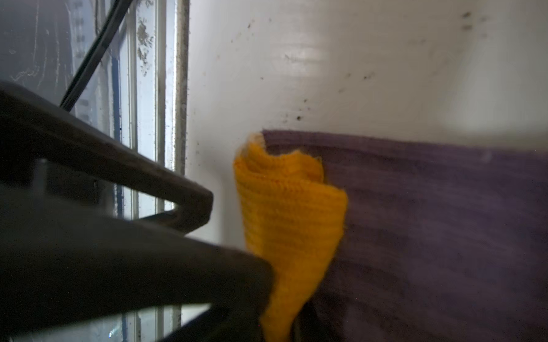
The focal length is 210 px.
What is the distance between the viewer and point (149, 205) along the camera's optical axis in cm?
14.9

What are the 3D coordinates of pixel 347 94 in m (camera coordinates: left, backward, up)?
(-0.028, -0.077, 0.027)

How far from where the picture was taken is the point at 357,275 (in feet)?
0.270

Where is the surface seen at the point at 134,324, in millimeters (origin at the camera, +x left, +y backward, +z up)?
(117, -183, -121)

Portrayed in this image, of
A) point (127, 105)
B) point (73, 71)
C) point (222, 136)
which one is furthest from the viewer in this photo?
point (73, 71)

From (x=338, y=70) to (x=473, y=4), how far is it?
40 millimetres

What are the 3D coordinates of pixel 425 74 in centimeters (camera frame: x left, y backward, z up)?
(-4.9, -6.5, 3.0)

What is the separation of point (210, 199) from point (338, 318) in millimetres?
74

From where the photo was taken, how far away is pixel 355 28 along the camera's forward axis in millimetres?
73

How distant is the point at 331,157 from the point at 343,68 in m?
0.032

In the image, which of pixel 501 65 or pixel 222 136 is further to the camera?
pixel 222 136

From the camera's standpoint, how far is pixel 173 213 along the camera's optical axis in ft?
0.312

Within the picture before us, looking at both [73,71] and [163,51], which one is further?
[73,71]

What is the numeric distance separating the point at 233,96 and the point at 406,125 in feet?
0.251

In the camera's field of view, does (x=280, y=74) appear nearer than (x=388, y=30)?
No

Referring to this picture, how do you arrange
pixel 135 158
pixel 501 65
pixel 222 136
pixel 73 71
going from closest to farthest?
pixel 501 65
pixel 135 158
pixel 222 136
pixel 73 71

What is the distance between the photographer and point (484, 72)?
59mm

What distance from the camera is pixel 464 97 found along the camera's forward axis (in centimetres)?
6.2

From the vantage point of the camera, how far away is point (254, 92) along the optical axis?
97 mm

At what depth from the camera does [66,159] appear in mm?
68

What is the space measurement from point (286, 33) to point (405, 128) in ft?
0.194

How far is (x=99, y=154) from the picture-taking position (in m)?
0.072

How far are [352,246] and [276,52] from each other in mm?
82
